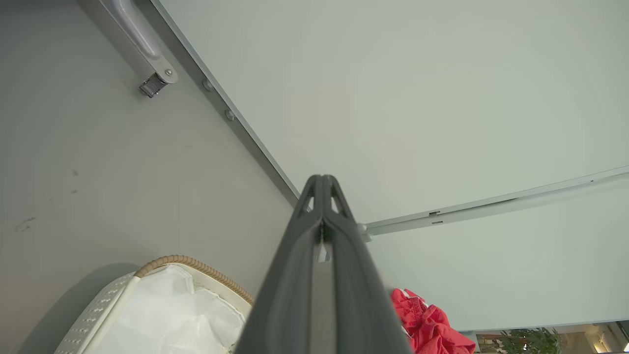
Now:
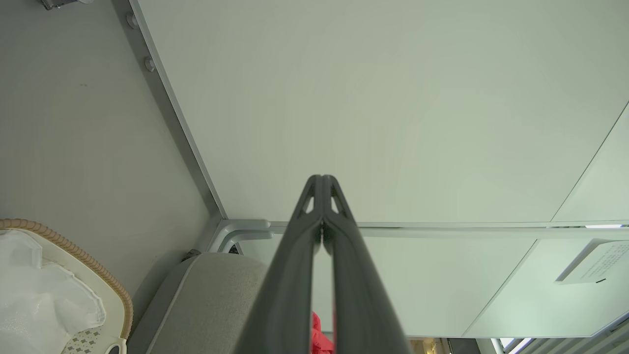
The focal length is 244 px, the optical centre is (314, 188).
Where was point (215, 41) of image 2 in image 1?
[273, 74]
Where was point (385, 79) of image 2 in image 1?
[446, 39]
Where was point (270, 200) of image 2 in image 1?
[359, 203]
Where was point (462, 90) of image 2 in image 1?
[544, 14]
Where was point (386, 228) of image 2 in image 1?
[498, 202]
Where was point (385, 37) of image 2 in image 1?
out of view
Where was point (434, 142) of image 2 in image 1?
[530, 85]
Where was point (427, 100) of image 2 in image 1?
[504, 42]
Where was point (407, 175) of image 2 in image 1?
[507, 133]
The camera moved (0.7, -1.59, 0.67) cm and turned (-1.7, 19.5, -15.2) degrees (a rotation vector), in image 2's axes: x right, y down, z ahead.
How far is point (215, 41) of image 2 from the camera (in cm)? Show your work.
Same point in image 1: (273, 74)
Lens distortion: small
Corrected for the turn = (273, 74) rotated by (1.7, -19.5, 15.2) degrees = (217, 33)
Parallax in y = 33 − 41 = -8 px, too small to triangulate
Depth by eye ≈ 56.3 cm
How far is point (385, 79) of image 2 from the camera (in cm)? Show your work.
Same point in image 1: (446, 39)
Lens distortion: small
Corrected for the turn = (446, 39) rotated by (1.7, -19.5, 15.2) degrees = (384, 75)
Parallax in y = 75 − 79 = -4 px, too small to triangulate
Depth by eye ≈ 58.0 cm
